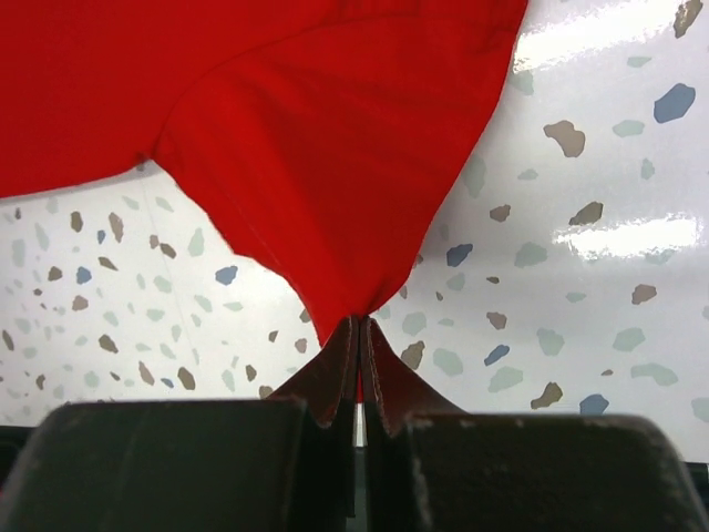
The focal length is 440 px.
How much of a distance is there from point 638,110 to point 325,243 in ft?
0.489

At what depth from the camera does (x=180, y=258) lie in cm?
29.1

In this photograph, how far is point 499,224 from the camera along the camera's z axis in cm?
21.2

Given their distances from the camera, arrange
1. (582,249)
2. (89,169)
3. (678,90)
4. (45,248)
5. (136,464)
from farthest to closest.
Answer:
(45,248) → (89,169) → (582,249) → (678,90) → (136,464)

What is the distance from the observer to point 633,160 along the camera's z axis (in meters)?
0.185

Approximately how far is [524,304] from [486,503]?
203 millimetres

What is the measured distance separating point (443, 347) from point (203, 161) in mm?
173

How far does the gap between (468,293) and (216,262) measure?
15.9 centimetres

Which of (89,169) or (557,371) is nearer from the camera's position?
(557,371)

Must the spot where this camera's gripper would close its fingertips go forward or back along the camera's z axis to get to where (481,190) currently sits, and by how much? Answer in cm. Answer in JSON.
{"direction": "forward", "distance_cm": 6.1}

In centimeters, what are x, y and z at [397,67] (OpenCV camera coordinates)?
(1.5, -9.4, 19.9)

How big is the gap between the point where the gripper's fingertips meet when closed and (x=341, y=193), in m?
0.089

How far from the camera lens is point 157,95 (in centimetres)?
25.4

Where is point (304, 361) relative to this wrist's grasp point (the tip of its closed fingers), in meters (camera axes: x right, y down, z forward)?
(-0.036, 0.039, 0.129)

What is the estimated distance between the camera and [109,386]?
0.358 m

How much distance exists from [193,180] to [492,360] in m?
0.202

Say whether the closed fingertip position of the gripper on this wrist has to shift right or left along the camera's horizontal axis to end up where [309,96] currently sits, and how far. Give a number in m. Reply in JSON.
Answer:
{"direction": "left", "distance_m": 0.025}

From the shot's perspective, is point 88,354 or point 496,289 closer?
point 496,289

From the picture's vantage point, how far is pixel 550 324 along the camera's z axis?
0.217 m

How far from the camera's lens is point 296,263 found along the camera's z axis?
23.6 centimetres

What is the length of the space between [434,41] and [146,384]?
1.031 ft

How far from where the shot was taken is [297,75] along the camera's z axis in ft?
0.711

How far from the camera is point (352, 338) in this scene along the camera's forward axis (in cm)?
11.9

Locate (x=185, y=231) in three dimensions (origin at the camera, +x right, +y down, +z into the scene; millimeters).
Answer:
(-116, -27, 282)

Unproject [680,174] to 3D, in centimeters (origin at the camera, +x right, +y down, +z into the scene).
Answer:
(13.3, -4.1, 18.1)

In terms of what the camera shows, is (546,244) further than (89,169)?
No

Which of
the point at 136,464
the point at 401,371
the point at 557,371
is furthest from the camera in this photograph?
the point at 557,371
